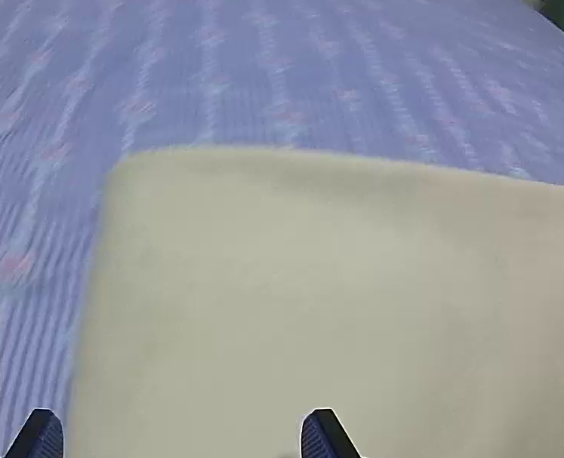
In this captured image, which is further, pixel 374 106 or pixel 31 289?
pixel 374 106

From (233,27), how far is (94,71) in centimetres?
15.6

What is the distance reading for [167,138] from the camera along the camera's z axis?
302mm

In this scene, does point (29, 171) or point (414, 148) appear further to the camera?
point (414, 148)

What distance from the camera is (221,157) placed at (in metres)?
0.27

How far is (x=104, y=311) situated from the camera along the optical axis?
0.646 ft

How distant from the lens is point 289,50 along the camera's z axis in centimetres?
42.0

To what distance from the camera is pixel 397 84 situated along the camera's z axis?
16.32 inches

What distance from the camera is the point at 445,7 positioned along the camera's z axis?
0.66 metres

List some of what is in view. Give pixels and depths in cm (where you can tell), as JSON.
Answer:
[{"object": "cream pants", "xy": [375, 361]}, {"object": "bed", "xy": [112, 36], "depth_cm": 40.0}]

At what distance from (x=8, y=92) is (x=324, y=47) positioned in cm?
29.5

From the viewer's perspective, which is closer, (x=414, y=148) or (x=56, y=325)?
(x=56, y=325)

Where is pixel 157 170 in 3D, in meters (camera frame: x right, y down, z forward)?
(-0.071, -0.035, 0.260)

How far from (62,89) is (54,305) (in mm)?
209

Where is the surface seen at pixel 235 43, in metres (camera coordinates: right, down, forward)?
(-0.037, -0.177, 0.413)

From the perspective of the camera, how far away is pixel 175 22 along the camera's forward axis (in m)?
0.43

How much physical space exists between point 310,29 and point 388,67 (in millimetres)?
94

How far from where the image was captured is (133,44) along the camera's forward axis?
391 mm
